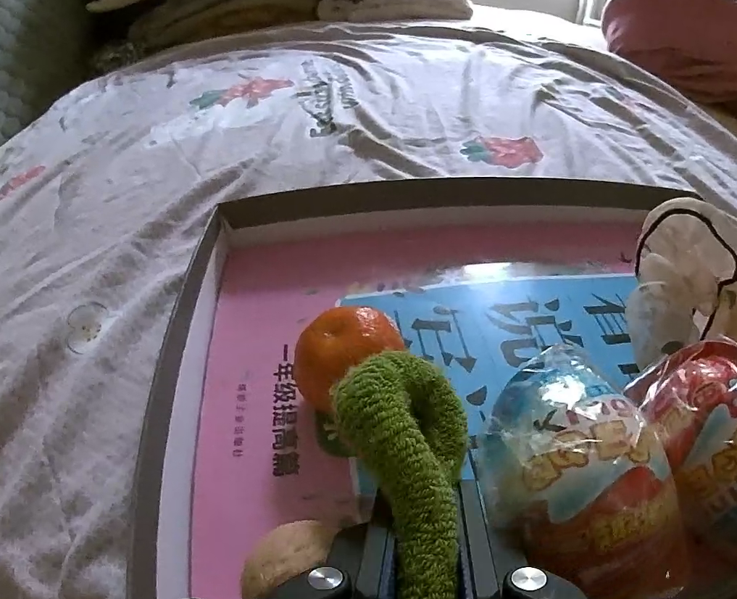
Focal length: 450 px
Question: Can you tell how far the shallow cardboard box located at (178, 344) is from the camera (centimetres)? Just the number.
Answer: 16.2

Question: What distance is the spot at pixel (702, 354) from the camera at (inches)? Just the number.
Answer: 4.2

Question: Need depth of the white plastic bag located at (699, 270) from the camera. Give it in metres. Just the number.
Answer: 0.153

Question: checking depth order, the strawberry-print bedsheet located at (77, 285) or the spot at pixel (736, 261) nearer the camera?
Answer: spot at pixel (736, 261)

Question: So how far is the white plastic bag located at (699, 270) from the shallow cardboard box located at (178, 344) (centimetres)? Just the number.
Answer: 21.5

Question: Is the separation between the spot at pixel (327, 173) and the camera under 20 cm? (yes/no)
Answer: no

